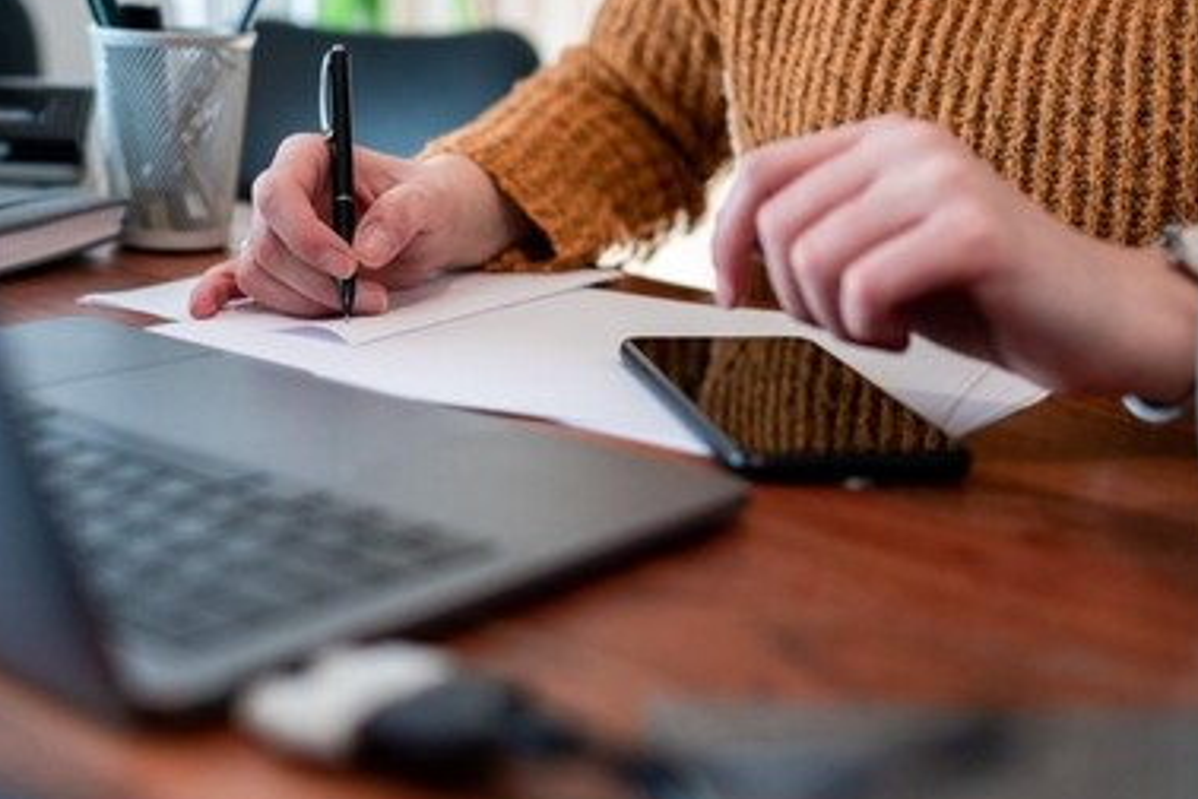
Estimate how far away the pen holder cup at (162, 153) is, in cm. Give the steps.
Edge pixels: (172, 29), (172, 253)
Real size across the line of sight ~ 14.0 cm
Size in the image = 253 - 29 = 224 px
Focal length ~ 1630 px
Depth = focal length * real size / size in the image = 1630 * 14.0 / 224 = 101.9 cm
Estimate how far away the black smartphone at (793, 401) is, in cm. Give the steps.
Edge pixels: (620, 345), (967, 469)
Real size across the line of sight ~ 14.1 cm
Size in the image = sqrt((967 - 620)**2 + (469 - 345)**2) = 368 px
Depth = focal length * real size / size in the image = 1630 * 14.1 / 368 = 62.5 cm
